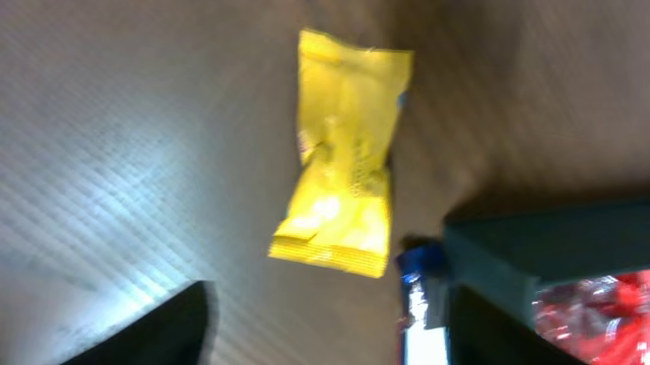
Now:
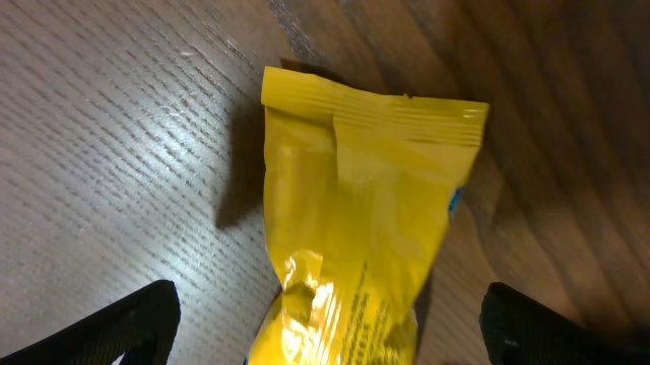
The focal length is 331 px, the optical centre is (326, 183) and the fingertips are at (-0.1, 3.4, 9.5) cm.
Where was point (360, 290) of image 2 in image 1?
[355, 137]
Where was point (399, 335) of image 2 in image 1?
[380, 173]
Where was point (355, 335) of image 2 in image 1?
[355, 165]
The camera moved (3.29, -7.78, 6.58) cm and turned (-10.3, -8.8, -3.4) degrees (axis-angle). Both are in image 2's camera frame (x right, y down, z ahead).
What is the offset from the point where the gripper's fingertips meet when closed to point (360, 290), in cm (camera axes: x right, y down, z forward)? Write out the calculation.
In image 1: (355, 137)
Lens distortion: small
Corrected for the turn = (355, 137) rotated by (10.3, 8.8, 3.4) degrees = (415, 75)
Shift in y = 75 − 290 = -215 px
Pixels from centre = 75 − 183 = -108 px
Depth = (focal length × move down − pixels from centre × move ahead) ÷ shift = (331 × (-7.78) − (-108) × 6.58) ÷ (-215) = (-2575.18 − (-710.64)) ÷ (-215) = -1864.54 ÷ (-215) = 8.7 cm
Right of the camera = (x − centre x) × depth ÷ focal length = (360 − 326) × 8.7 ÷ 331 = 0.9 cm
Down from the camera = (y − centre y) × depth ÷ focal length = (290 − 183) × 8.7 ÷ 331 = 2.8 cm
Offset = (right, down, depth) − fingertips = (0.9, 2.8, 8.7) − (-0.1, 3.4, 9.5) = (1.0, -0.6, -0.8) cm
Would the fingertips close on that exact spot? yes
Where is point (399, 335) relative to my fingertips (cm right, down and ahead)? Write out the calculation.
In image 1: (380, 173)
Lens distortion: small
Corrected for the turn = (380, 173) rotated by (10.3, 8.8, 3.4) degrees = (438, 116)
Shift in y = 116 − 335 = -219 px
Pixels from centre = 116 − 183 = -67 px
Depth = (focal length × move down − pixels from centre × move ahead) ÷ shift = (331 × (-7.78) − (-67) × 6.58) ÷ (-219) = (-2575.18 − (-440.86)) ÷ (-219) = -2134.32 ÷ (-219) = 9.7 cm
Right of the camera = (x − centre x) × depth ÷ focal length = (399 − 326) × 9.7 ÷ 331 = 2.1 cm
Down from the camera = (y − centre y) × depth ÷ focal length = (335 − 183) × 9.7 ÷ 331 = 4.5 cm
Offset = (right, down, depth) − fingertips = (2.1, 4.5, 9.7) − (-0.1, 3.4, 9.5) = (2.2, 1.1, 0.2) cm
Would the fingertips close on that exact spot? maybe
